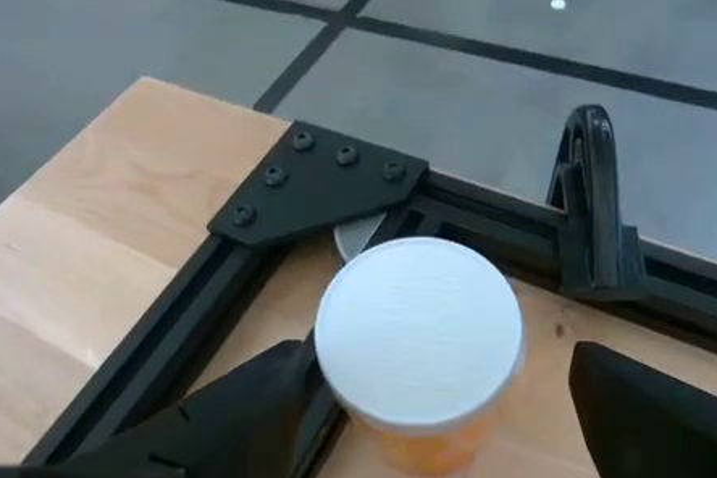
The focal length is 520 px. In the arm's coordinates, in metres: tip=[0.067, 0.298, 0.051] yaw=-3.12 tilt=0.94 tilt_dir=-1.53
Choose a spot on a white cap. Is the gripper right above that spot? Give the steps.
White cap: at (419, 330)
Going straight down, the gripper lands at: (435, 373)
Error right in the picture ≈ -0.004 m
Error up in the picture ≈ 0.010 m
Picture right, in the arm's axes = (cos(yaw), sin(yaw)) = (cos(-3.12), sin(-3.12)) = (-1.000, -0.022)
Picture up, in the arm's axes = (-sin(yaw), cos(yaw)) = (0.022, -1.000)
Move = error right × picture right + error up × picture up = -0.004 × (-1.000, -0.022) + 0.010 × (0.022, -1.000) = (0.004, -0.010) m
New position = tip + move = (0.067, 0.298) + (0.004, -0.010) = (0.071, 0.288) m
Length of the move = √(0.004² + (-0.010)²) = 0.011 m
Lined up (within 0.02 m)? 0.011 < 0.02, so yes
